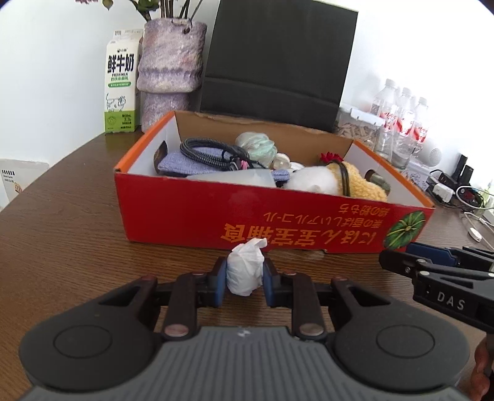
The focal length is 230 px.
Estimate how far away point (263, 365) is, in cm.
4.5
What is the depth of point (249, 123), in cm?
34.9
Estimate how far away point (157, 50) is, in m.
0.320
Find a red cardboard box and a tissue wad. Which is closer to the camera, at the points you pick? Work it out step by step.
Red cardboard box: at (191, 216), depth ≈ 17.2 cm
Tissue wad: at (245, 271), depth ≈ 14.0 cm
Comparison: 14.0 < 17.2
Answer: tissue wad
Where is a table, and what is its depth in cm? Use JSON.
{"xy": [62, 234], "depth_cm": 17.7}
